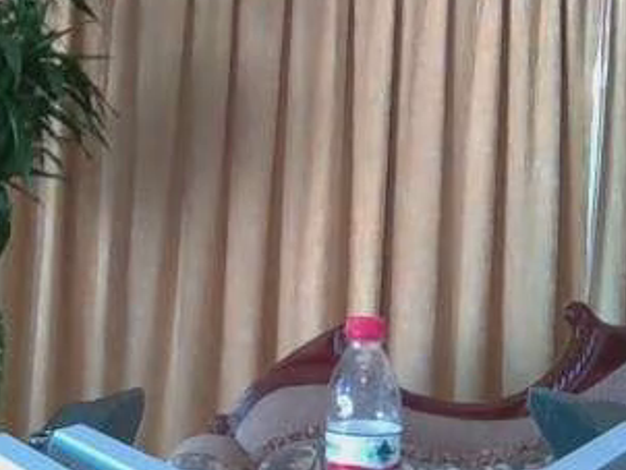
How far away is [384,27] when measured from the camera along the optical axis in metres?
2.623

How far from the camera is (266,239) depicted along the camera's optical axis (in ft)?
8.768

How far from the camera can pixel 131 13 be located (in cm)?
272.3

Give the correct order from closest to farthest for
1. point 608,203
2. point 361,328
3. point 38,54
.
point 361,328 → point 38,54 → point 608,203

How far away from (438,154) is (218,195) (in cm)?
72.7

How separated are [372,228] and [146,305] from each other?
0.786m

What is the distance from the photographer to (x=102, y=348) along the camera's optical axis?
265.6 centimetres

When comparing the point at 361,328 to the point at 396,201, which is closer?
the point at 361,328

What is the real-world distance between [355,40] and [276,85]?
300 millimetres

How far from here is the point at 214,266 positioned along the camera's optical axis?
8.886ft

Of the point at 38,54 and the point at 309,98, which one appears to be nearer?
the point at 38,54

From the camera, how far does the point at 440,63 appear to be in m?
2.605

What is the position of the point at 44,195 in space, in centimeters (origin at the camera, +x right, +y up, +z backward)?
(-90.1, 13.3, -271.9)

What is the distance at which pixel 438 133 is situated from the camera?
8.531 ft

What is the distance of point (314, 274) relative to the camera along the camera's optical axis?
8.597ft

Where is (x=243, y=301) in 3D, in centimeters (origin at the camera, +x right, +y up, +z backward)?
(-22.6, -21.5, -266.0)

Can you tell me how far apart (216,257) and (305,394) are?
2.633ft

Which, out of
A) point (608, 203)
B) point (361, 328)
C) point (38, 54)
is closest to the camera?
point (361, 328)

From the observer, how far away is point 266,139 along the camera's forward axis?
2678 millimetres

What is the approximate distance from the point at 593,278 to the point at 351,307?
0.756 m

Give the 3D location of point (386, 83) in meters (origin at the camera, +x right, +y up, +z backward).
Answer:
(0.237, 0.489, -2.628)

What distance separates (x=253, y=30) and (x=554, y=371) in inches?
56.84
